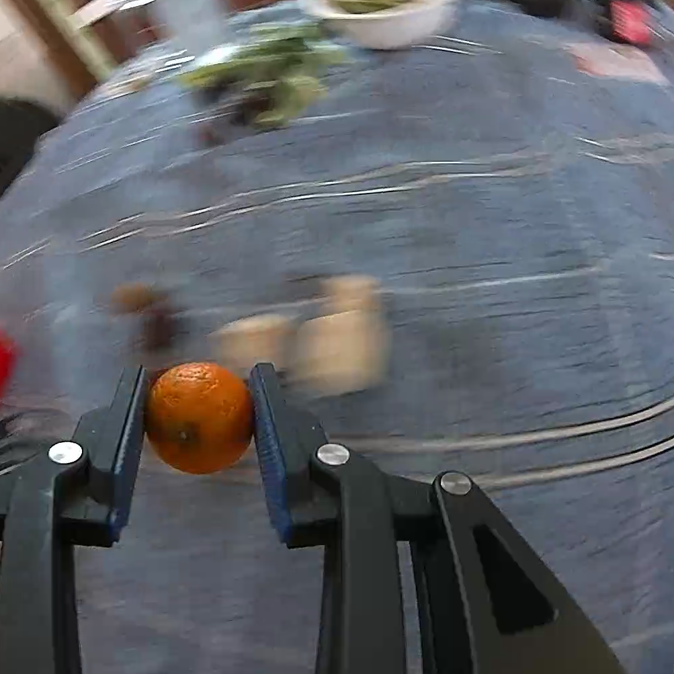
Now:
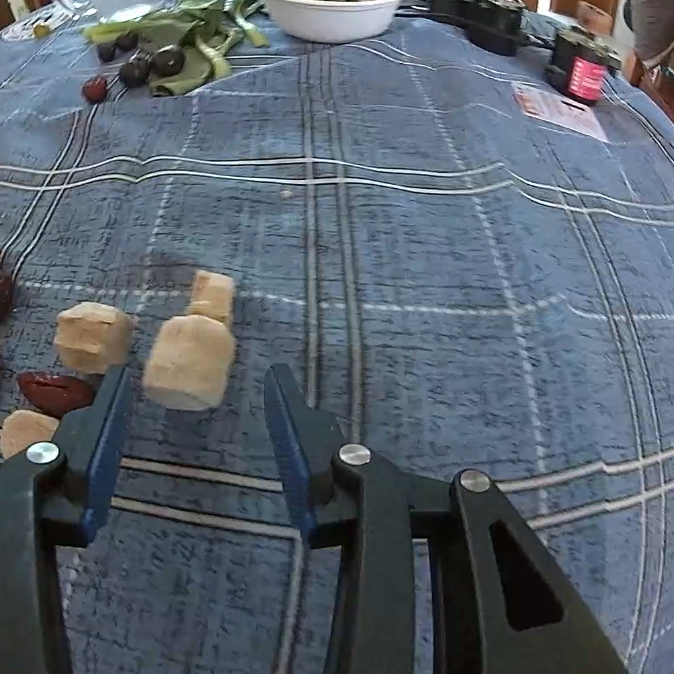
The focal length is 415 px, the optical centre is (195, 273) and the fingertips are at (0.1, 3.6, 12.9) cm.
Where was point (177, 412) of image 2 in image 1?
[332, 395]
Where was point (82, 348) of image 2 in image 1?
[246, 357]
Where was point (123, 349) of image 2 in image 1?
[278, 352]
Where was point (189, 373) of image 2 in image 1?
[336, 360]
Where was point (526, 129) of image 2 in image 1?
[586, 90]
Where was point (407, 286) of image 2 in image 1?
[504, 262]
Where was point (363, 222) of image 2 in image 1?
[459, 212]
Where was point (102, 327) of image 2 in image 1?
[257, 337]
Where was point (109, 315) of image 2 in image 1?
[260, 327]
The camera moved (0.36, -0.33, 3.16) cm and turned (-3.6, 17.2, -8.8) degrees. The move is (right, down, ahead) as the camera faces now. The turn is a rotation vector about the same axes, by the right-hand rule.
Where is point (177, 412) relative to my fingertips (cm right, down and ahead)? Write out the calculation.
Match in image 1: (332, 395)
Lens distortion: too large to triangulate
Depth by eye ≈ 13.7 cm
Right of the camera ≈ -0.6 cm
Down from the camera ≈ 4.8 cm
From the fingertips = (right, down, depth) - fingertips = (-0.6, 4.8, 13.7) - (0.1, 3.6, 12.9) = (-0.7, 1.2, 0.8) cm
Is that point where the fingertips would close? maybe
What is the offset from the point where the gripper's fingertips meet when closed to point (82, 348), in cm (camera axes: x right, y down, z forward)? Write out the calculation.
Match in image 1: (246, 357)
Lens distortion: too large to triangulate
Depth by eye ≈ 13.5 cm
Right of the camera = (x - centre x) · depth / focal length = (82 - 195) · 13.5 / 415 = -3.7 cm
Down from the camera = (y - centre y) · depth / focal length = (348 - 273) · 13.5 / 415 = 2.4 cm
From the fingertips = (right, down, depth) - fingertips = (-3.7, 2.4, 13.5) - (0.1, 3.6, 12.9) = (-3.8, -1.2, 0.6) cm
Is that point where the fingertips would close? maybe
